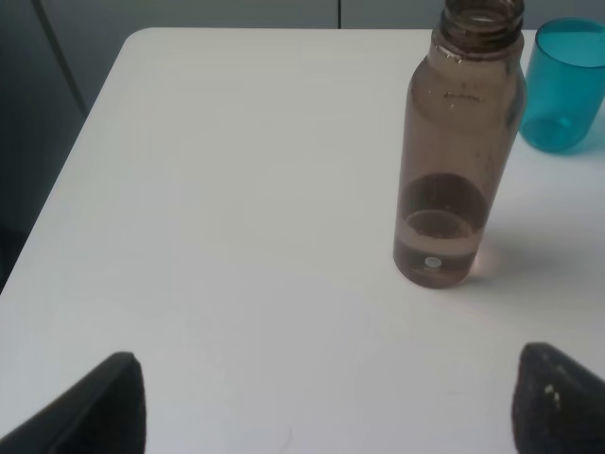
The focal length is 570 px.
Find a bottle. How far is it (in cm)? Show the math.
Position in the image: (465, 108)
Edge pixels: (405, 137), (510, 147)
Size in the image = √((510 - 405)² + (147 - 137)²) = 105 px
Physical size ≈ 5.8 cm
Depth = focal length · physical size / size in the image = 570 · 5.8 / 105 = 31.5 cm
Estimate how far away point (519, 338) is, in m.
0.398
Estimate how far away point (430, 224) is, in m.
0.373
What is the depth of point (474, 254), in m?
0.406
